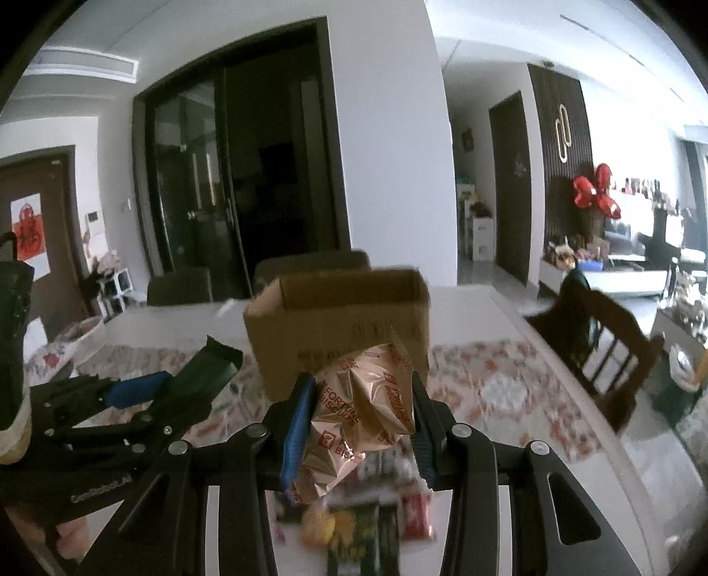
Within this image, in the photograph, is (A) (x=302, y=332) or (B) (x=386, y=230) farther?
(B) (x=386, y=230)

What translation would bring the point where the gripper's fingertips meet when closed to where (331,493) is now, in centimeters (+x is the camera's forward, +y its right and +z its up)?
(9.8, -2.9, -15.3)

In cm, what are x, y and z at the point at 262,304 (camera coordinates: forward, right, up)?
(38.0, -13.9, 0.2)

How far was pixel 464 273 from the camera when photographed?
309.5 cm

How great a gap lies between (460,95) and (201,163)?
10.720 feet

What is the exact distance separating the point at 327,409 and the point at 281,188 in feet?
5.645

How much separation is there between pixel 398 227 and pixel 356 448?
1.438m

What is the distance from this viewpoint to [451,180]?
131.0cm

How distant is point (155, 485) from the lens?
0.047 meters

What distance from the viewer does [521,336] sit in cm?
46.8

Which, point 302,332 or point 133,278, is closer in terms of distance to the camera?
point 302,332

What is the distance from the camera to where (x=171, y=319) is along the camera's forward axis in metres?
0.742

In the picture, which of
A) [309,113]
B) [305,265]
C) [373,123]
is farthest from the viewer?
[309,113]

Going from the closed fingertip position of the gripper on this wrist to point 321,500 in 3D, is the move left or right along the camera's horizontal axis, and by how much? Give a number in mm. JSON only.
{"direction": "left", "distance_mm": 38}

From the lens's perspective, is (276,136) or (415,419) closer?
(415,419)

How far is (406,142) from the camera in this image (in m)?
1.244

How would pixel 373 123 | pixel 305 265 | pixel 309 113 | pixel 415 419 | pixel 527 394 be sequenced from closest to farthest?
pixel 415 419 < pixel 527 394 < pixel 305 265 < pixel 373 123 < pixel 309 113

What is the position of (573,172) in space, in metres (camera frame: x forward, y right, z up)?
(1.726, 2.012, 1.244)

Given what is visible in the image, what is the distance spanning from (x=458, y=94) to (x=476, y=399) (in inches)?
151.84

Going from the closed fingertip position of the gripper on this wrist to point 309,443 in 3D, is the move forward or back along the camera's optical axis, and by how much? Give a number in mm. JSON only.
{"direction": "back", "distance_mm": 36}

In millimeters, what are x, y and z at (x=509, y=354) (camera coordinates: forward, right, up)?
(428, 269, -87)

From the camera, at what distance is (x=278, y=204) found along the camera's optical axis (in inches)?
62.99

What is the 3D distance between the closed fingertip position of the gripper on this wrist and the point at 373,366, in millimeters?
18

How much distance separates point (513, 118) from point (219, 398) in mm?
3354

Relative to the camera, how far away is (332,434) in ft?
0.311

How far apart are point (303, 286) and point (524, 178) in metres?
2.901

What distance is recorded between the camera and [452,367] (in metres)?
0.421
